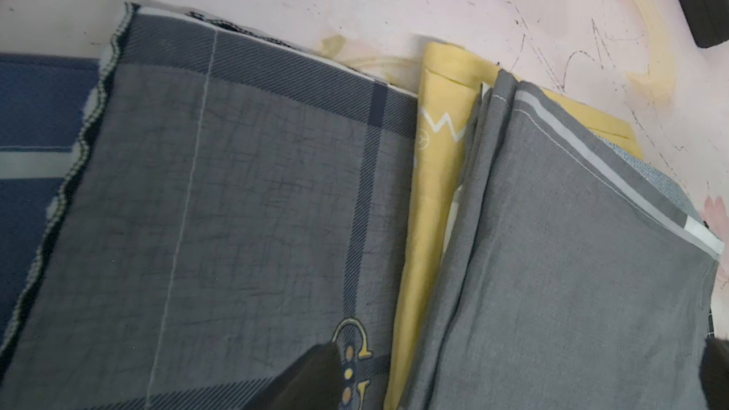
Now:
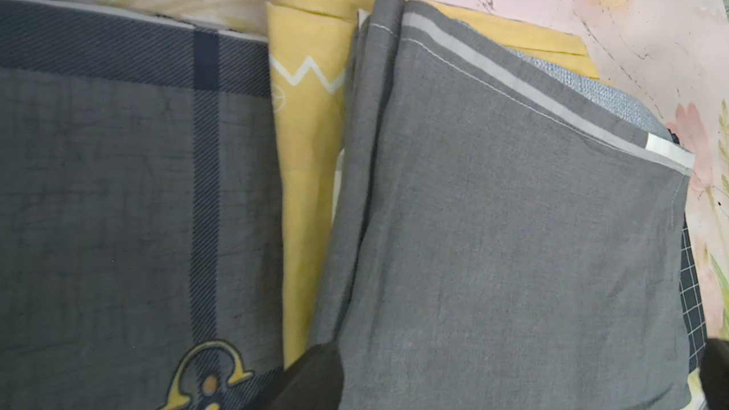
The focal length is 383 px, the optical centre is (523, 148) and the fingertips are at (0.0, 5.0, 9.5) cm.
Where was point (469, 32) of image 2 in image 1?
[561, 111]
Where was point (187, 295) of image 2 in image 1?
[343, 278]
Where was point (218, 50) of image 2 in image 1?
[386, 99]
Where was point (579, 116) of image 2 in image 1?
[634, 191]
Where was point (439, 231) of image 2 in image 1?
[522, 265]
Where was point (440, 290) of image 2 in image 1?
[518, 315]
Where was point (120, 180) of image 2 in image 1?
[321, 182]
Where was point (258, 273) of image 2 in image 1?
[384, 273]
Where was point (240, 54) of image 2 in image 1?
[397, 103]
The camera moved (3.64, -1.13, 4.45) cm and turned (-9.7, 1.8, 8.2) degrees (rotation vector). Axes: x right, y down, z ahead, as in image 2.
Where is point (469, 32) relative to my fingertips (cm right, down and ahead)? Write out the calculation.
In image 1: (561, 111)
Lens distortion: small
Without the rotation = (561, 111) rotated by (9.7, -1.8, -8.2) degrees = (539, 40)
Parallax in x = 539 − 469 = 70 px
Pixels from centre = 539 − 523 = 16 px
Depth = (focal length × move right − pixels from centre × move ahead) / parallax = (383 × 3.64 − 16 × 4.45) / 70 = (1394.12 − 71.2) / 70 = 1322.92 / 70 = 18.9 cm
Right of the camera ≈ -2.6 cm
Down from the camera ≈ -5.4 cm
From the fingertips = (right, down, depth) − fingertips = (-2.6, -5.4, 18.9) − (0.0, 5.0, 9.5) = (-2.6, -10.4, 9.4) cm
If I closed now, would that point be between the fingertips? no
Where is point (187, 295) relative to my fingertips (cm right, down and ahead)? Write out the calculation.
In image 1: (343, 278)
Lens distortion: small
Without the rotation = (343, 278) rotated by (9.7, -1.8, -8.2) degrees = (352, 234)
Parallax in x = 352 − 187 = 165 px
Pixels from centre = 352 − 523 = -171 px
Depth = (focal length × move right − pixels from centre × move ahead) / parallax = (383 × 3.64 − (-171) × 4.45) / 165 = (1394.12 − (-760.95)) / 165 = 2155.07 / 165 = 13.1 cm
Right of the camera ≈ -11.5 cm
Down from the camera ≈ 4.7 cm
From the fingertips = (right, down, depth) − fingertips = (-11.5, 4.7, 13.1) − (0.0, 5.0, 9.5) = (-11.5, -0.3, 3.6) cm
If I closed now, would that point be between the fingertips? no
